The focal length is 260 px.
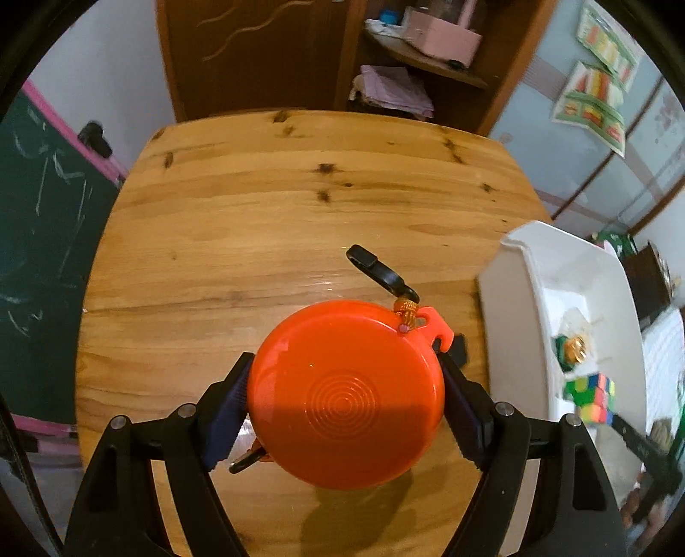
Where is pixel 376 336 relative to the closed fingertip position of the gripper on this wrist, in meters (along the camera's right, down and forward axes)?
(0.011, -0.019, -0.048)

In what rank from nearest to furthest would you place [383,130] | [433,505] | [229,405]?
1. [229,405]
2. [433,505]
3. [383,130]

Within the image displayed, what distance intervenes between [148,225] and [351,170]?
0.244m

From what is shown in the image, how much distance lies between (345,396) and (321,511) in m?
0.156

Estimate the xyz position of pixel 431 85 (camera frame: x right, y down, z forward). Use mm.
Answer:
(363, -831, 806)

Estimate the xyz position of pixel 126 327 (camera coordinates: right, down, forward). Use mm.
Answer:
(-201, 37, 181)

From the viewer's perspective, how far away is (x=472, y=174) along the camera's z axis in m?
0.333

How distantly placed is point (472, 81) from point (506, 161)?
39.2cm

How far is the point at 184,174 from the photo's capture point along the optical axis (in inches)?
10.28

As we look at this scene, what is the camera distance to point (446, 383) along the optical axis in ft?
0.277

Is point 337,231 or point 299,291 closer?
point 299,291

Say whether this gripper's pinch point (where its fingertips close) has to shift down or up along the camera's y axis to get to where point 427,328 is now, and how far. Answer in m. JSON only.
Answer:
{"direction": "up", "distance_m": 0.019}

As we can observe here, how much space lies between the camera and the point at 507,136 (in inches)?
25.33

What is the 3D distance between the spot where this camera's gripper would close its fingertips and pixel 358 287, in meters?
0.106

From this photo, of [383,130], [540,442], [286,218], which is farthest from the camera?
[383,130]

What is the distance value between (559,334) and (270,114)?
507 millimetres

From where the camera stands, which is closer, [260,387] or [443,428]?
[260,387]

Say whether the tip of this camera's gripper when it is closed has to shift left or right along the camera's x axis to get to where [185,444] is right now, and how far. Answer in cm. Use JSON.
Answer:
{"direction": "left", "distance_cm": 4.2}

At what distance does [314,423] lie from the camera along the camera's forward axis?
0.075 m

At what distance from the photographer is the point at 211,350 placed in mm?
189

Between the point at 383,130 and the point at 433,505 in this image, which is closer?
the point at 433,505

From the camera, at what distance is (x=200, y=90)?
875 mm

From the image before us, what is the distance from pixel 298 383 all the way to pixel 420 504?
0.608 ft

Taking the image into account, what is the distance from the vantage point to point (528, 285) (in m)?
0.164

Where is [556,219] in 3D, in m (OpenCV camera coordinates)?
(1.177, -0.374, 1.067)

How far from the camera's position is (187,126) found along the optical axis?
305 mm
